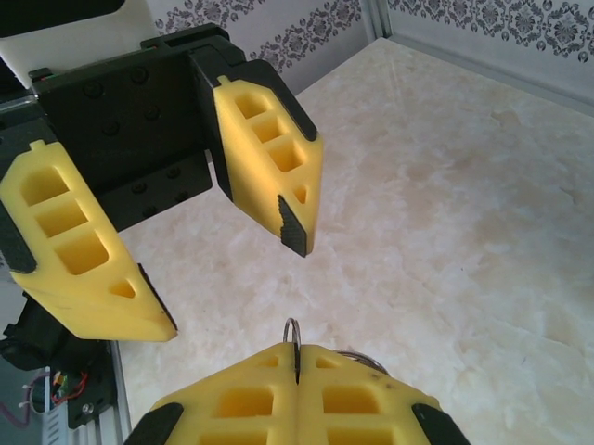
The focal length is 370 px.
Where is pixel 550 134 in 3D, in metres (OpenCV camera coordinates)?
(0.329, -0.119, 0.469)

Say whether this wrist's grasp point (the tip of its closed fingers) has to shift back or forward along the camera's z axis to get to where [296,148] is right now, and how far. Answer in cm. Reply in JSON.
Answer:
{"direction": "forward", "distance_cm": 3.4}

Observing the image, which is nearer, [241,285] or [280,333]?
[280,333]

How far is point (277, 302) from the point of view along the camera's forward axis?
0.48 metres

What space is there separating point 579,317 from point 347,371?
374 millimetres

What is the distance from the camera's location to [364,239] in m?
0.48

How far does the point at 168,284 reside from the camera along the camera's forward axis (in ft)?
1.88

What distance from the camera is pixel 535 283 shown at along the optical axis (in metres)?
0.37

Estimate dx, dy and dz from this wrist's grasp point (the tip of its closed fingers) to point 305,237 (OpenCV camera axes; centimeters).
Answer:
(0.2, -3.2, 2.6)

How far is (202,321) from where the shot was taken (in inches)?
19.89

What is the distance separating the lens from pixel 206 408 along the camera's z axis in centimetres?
6.3

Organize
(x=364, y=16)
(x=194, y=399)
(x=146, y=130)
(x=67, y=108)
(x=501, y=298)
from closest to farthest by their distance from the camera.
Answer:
(x=194, y=399)
(x=67, y=108)
(x=146, y=130)
(x=501, y=298)
(x=364, y=16)

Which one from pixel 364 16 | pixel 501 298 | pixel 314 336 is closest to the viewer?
pixel 501 298

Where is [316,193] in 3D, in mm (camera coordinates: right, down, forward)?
(7, -11, 123)

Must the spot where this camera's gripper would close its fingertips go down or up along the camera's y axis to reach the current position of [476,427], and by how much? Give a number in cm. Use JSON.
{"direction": "down", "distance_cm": 14.5}

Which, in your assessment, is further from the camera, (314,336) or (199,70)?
(314,336)

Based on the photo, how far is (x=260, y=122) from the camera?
0.13 meters

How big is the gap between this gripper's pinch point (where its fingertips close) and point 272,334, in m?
0.38

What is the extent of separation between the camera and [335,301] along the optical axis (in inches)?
17.61

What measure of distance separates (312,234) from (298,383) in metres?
0.06

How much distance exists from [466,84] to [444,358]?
1.437ft

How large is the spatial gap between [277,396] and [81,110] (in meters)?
0.12

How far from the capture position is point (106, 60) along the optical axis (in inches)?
5.11

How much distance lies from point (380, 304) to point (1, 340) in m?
0.44

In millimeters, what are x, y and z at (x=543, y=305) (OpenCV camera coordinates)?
(245, 79, 359)

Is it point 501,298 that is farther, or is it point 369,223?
point 369,223

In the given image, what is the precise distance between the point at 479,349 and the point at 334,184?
302 millimetres
